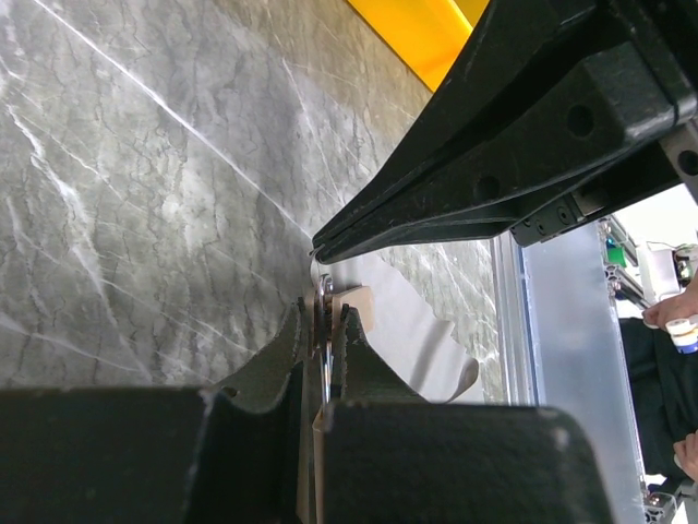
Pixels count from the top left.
Looking through the camera, the surface at (322, 170) is about 26 cm away.
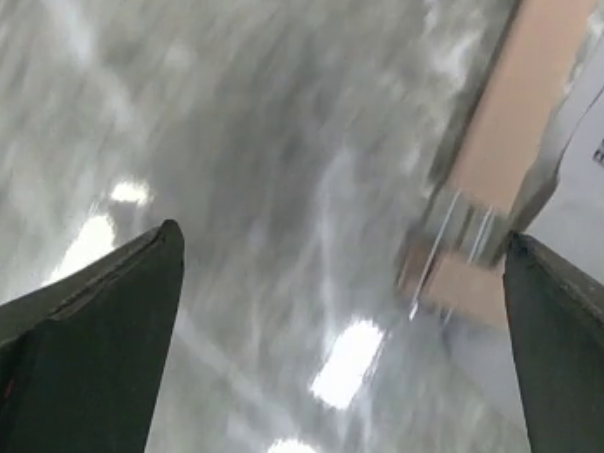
Looking through the camera, the surface at (333, 279) is about 27 cm away.
